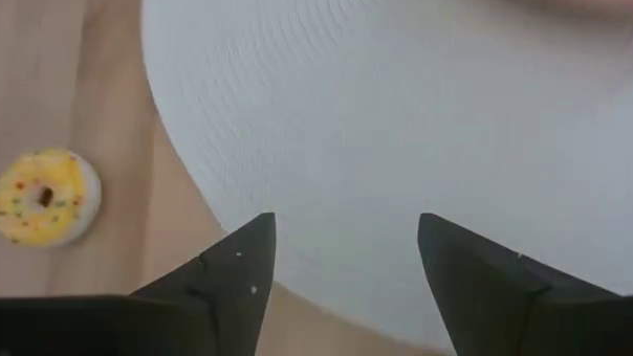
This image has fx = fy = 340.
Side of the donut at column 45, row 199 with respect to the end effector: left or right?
For the donut at column 45, row 199, it's left.
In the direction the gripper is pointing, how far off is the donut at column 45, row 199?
Around 52 mm to go.
